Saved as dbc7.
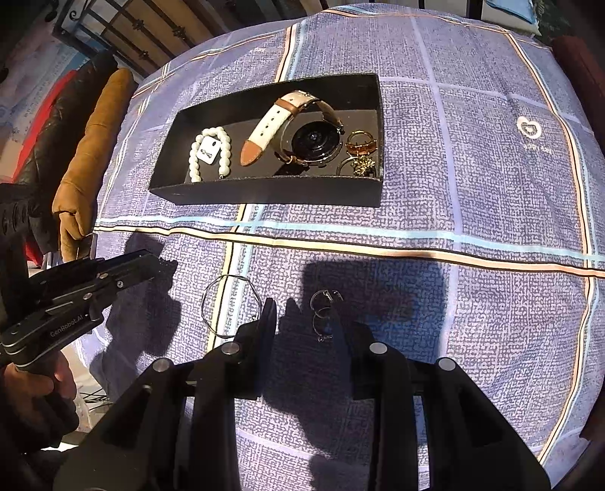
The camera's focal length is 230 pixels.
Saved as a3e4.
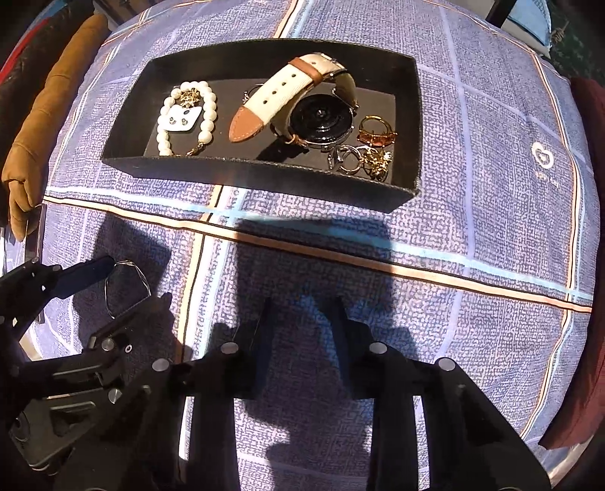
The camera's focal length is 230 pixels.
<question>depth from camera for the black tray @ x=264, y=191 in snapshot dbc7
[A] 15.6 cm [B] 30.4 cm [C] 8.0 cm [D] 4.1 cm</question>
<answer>[A] 15.6 cm</answer>
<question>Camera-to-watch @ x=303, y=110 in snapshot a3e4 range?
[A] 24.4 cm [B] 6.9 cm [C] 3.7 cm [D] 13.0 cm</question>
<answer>[D] 13.0 cm</answer>
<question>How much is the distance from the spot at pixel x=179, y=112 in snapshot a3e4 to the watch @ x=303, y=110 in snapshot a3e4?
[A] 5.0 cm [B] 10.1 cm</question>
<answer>[B] 10.1 cm</answer>
